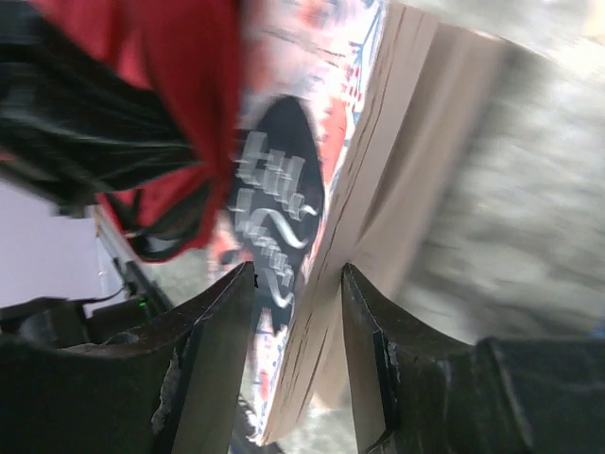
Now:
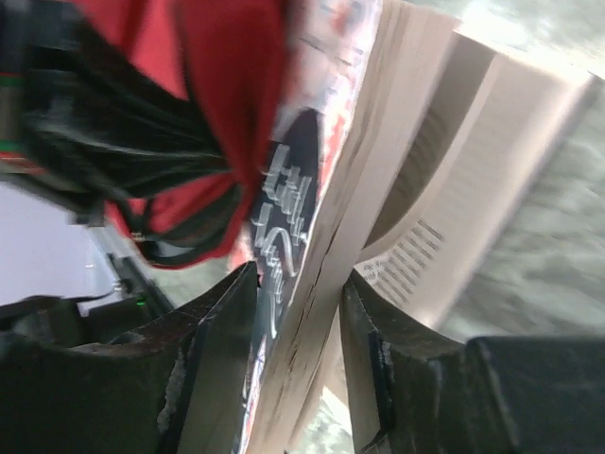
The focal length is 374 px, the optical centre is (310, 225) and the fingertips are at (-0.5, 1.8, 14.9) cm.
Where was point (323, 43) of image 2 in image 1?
[292, 34]
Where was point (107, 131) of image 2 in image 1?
[72, 120]
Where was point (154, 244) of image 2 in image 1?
[144, 239]
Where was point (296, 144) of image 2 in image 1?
[274, 129]
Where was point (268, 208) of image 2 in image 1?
[249, 193]
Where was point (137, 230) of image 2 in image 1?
[131, 227]
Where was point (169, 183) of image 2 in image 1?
[148, 175]
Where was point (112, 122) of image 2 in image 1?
[77, 112]
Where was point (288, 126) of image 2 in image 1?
[262, 113]
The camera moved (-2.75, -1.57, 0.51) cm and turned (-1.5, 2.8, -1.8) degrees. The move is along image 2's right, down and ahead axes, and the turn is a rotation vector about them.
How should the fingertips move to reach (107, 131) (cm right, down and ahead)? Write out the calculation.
Same point in image 1: (72, 120)
Lens distortion: small
Without the rotation = (72, 120) rotated by (1.5, -2.8, 1.8) degrees = (47, 98)
Parallax in x = 47 - 107 = -60 px
Pixels from centre = 47 - 310 = -263 px
Depth = (focal length · move right - pixels from centre · move ahead) / parallax = (374 · (-2.75) - (-263) · 0.51) / (-60) = (-1028.5 - (-134.13)) / (-60) = -894.37 / (-60) = 14.9 cm
Right of the camera = (x - centre x) · depth / focal length = (107 - 310) · 14.9 / 374 = -8.1 cm
Down from the camera = (y - centre y) · depth / focal length = (131 - 225) · 14.9 / 374 = -3.7 cm
Offset = (right, down, depth) - fingertips = (-8.1, -3.7, 14.9) - (-0.5, 1.8, 14.9) = (-7.6, -5.5, 0.0) cm
Between the fingers? no
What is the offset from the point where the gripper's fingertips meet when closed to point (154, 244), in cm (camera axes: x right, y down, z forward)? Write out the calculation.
Same point in image 1: (144, 239)
Lens distortion: small
Without the rotation = (144, 239) rotated by (1.5, -2.8, 1.8) degrees = (121, 224)
Parallax in x = 121 - 154 = -33 px
Pixels from centre = 121 - 310 = -189 px
Depth = (focal length · move right - pixels from centre · move ahead) / parallax = (374 · (-2.75) - (-189) · 0.51) / (-33) = (-1028.5 - (-96.39)) / (-33) = -932.11 / (-33) = 28.2 cm
Right of the camera = (x - centre x) · depth / focal length = (154 - 310) · 28.2 / 374 = -11.8 cm
Down from the camera = (y - centre y) · depth / focal length = (244 - 225) · 28.2 / 374 = 1.4 cm
Offset = (right, down, depth) - fingertips = (-11.8, 1.4, 28.2) - (-0.5, 1.8, 14.9) = (-11.3, -0.4, 13.3) cm
Between the fingers? no
